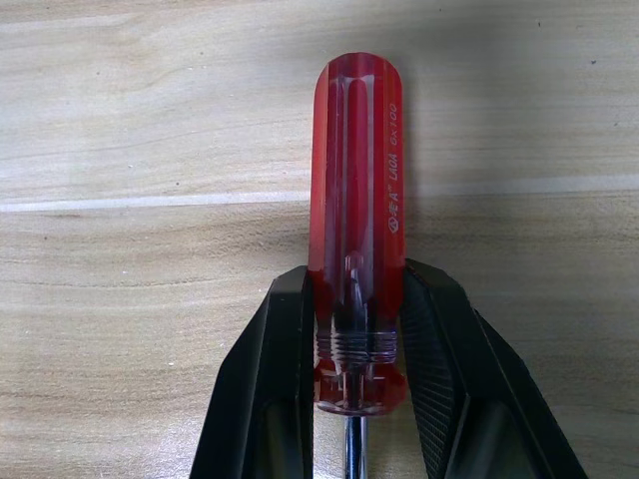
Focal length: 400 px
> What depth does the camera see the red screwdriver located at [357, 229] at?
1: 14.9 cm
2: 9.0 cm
2
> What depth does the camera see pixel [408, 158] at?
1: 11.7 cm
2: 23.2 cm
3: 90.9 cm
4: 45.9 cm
1
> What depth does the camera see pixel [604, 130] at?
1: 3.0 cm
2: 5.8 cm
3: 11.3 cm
3
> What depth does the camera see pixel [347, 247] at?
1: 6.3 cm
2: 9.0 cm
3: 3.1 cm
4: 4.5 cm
2
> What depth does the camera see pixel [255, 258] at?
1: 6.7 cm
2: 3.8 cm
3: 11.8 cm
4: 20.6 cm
3
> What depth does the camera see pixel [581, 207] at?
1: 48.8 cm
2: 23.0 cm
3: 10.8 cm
3
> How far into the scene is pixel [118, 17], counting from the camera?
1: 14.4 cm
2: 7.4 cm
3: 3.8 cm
1
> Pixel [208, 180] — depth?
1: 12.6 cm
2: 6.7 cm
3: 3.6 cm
1
